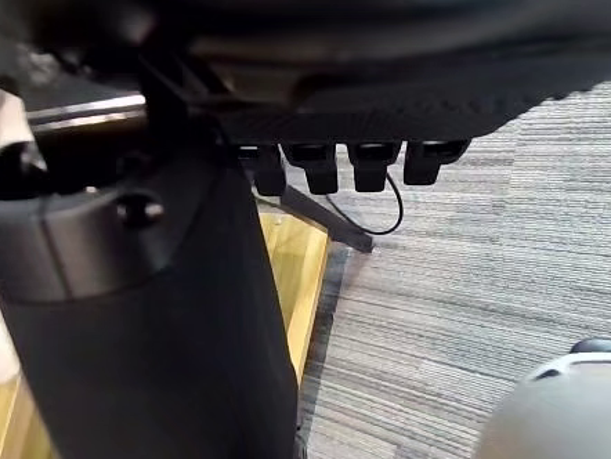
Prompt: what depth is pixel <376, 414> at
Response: About 598 mm.

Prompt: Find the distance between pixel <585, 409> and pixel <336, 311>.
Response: About 570 mm.

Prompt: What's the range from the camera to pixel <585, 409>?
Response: About 112 mm.

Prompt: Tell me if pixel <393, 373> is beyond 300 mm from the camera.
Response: Yes.

